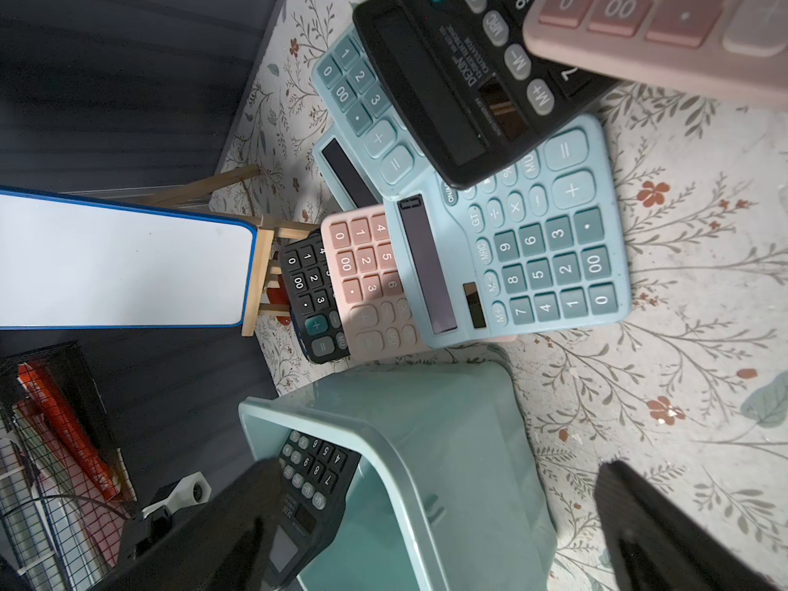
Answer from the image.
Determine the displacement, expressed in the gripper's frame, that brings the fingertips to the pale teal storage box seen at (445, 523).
0.1 cm right, 10.3 cm down, 4.8 cm forward

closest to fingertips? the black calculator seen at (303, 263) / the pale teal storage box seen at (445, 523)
pale teal storage box

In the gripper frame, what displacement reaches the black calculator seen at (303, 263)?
14.2 cm left, 4.1 cm down, 24.5 cm forward

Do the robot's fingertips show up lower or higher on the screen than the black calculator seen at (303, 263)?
lower

